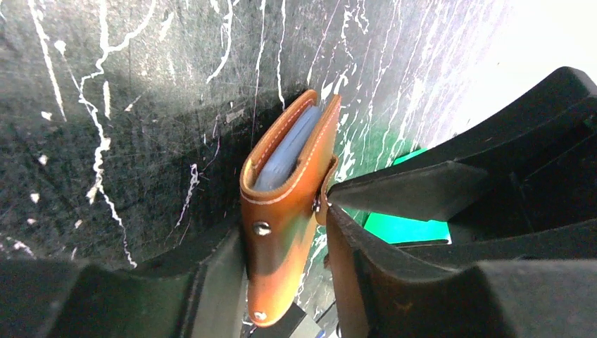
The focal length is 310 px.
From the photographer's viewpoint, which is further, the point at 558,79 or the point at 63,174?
the point at 558,79

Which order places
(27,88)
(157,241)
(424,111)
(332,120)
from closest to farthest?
(27,88) → (157,241) → (332,120) → (424,111)

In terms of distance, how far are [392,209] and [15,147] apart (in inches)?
6.34

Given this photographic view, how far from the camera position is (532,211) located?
5.31 inches

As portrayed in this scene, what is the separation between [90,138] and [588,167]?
0.17 metres

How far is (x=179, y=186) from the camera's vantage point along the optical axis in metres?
0.11

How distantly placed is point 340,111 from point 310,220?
0.215ft

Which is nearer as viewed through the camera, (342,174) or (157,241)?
(157,241)

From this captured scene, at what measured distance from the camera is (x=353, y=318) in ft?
0.30

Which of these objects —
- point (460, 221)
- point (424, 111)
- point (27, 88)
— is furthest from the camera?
point (424, 111)

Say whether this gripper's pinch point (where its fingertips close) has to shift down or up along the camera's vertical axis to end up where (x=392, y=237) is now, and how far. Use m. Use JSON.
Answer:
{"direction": "down", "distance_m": 0.063}

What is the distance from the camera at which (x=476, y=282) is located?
0.04 m

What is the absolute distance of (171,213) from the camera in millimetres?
113

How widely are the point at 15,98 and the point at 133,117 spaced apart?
0.083 ft

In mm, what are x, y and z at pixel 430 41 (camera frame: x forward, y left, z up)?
(231, -105, 99)

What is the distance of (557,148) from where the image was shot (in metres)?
0.13

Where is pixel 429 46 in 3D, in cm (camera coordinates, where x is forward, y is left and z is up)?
(23.2, -10.4, 9.6)

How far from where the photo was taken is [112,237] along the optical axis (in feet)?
0.32

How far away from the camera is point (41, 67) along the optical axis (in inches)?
2.52

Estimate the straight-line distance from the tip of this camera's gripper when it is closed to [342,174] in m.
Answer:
0.09

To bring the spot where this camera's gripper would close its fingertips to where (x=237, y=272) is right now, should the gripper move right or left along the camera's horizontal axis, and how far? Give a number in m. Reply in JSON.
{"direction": "left", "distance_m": 0.019}

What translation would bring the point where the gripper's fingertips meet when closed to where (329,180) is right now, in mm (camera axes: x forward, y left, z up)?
(9, -21, 13)

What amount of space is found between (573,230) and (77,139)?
6.04 inches

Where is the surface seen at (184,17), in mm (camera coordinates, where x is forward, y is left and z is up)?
(82, 29, 42)

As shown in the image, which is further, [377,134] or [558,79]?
[377,134]

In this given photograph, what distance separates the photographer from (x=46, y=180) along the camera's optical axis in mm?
75

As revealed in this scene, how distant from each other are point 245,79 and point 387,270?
0.257 feet
